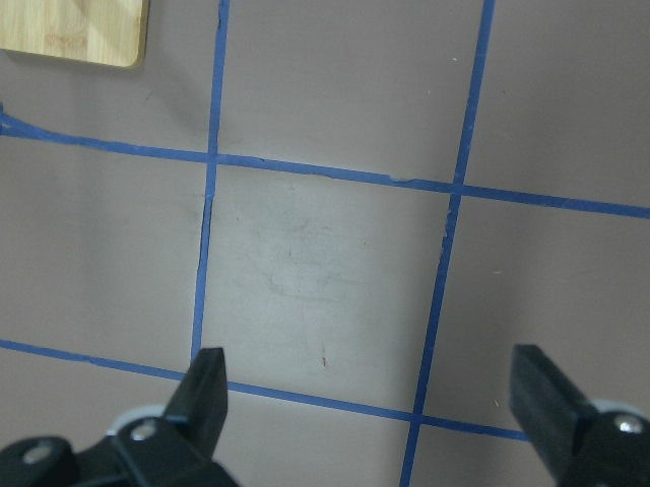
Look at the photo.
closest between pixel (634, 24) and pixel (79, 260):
pixel (634, 24)
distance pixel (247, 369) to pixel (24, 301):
10.1 in
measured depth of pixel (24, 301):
20.5 in
